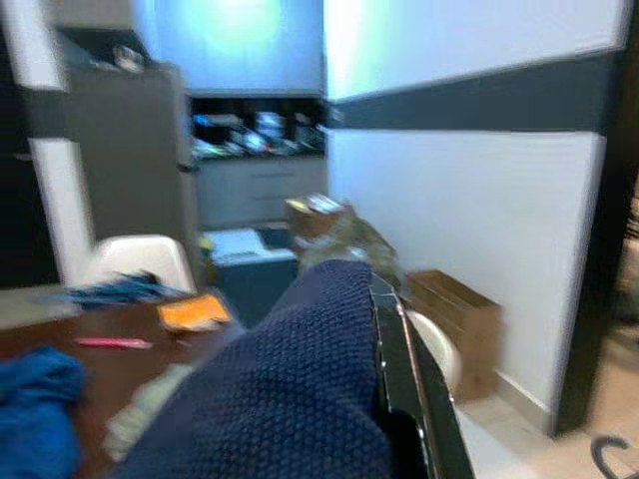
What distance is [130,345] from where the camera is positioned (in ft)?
2.556

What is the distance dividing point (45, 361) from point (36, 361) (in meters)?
0.014

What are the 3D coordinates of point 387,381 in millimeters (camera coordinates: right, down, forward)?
(11, 24, 68)

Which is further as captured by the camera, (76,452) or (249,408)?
(76,452)

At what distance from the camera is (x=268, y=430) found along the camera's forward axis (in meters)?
0.060

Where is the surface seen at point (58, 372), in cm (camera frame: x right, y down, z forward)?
(-40.0, 20.3, 62.0)

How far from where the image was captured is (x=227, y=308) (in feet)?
2.953

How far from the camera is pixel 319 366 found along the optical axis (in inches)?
2.69

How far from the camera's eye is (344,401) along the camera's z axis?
0.212ft

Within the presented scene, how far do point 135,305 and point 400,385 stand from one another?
3.236ft

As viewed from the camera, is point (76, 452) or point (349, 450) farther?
point (76, 452)

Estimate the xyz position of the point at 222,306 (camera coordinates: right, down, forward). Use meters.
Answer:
(-0.221, 0.151, 0.907)

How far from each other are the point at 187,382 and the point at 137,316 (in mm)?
905

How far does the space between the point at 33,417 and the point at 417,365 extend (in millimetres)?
641

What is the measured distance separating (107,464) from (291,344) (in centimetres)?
56.4

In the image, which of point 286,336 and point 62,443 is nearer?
point 286,336

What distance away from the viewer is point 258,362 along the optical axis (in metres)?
0.069

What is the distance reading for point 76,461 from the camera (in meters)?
0.502

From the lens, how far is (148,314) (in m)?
0.894

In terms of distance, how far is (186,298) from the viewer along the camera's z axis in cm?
96.3
